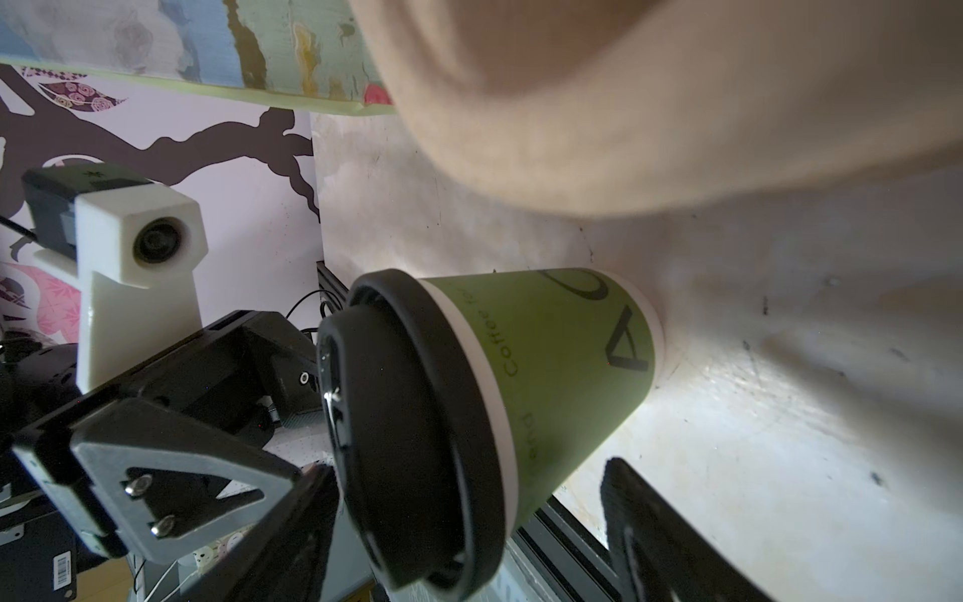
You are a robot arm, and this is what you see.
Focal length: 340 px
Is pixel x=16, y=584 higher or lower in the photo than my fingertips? Lower
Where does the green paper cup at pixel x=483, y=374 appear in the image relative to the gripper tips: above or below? Above
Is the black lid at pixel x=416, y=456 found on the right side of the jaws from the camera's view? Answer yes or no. No
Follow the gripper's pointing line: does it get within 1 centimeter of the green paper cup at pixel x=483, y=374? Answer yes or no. No
